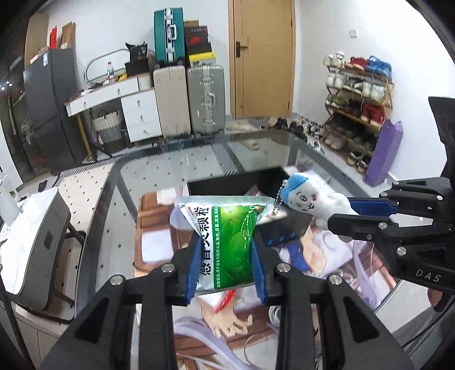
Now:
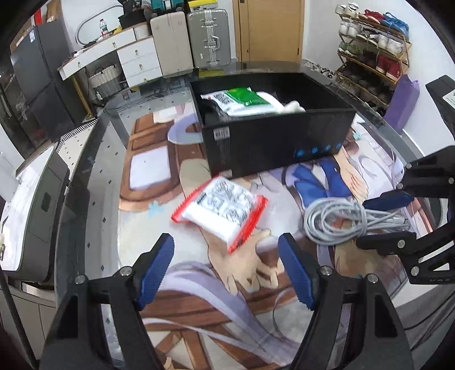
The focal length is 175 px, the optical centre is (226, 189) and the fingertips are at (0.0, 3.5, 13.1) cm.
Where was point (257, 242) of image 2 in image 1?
[234, 306]
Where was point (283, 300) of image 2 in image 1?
[251, 342]
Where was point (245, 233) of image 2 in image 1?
[226, 301]
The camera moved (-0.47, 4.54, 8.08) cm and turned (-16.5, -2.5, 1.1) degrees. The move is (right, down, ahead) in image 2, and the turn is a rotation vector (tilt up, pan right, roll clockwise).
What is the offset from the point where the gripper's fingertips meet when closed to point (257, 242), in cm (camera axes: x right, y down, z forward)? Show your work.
Match in image 1: (234, 306)
Lens distortion: significant, but it mostly cancels in the depth
Without the rotation = (234, 306) rotated by (16.5, 2.5, -1.1) degrees = (242, 243)
Shift in x = 242 - 257 = -15 px
Pixels from centre = 242 - 226 = 16 px
Depth = (focal length * move right - pixels from centre * move ahead) / shift = (175 * (-0.47) - 16 * 8.08) / (-15) = (-82.25 - 129.28) / (-15) = -211.53 / (-15) = 14.1 cm
Right of the camera ≈ 2.6 cm
Down from the camera ≈ 4.4 cm
Offset = (right, down, depth) - fingertips = (2.6, 4.4, 14.1) - (0.0, 3.5, 13.1) = (2.6, 0.9, 1.0) cm
Between the fingers? maybe
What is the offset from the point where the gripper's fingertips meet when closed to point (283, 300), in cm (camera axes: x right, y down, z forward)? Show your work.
Match in image 1: (251, 342)
Lens distortion: too large to triangulate
Depth by eye ≈ 11.5 cm
Right of the camera ≈ 4.7 cm
Down from the camera ≈ 9.0 cm
Offset = (right, down, depth) - fingertips = (4.7, 9.0, 11.5) - (0.0, 3.5, 13.1) = (4.7, 5.5, -1.6) cm
Between the fingers? no
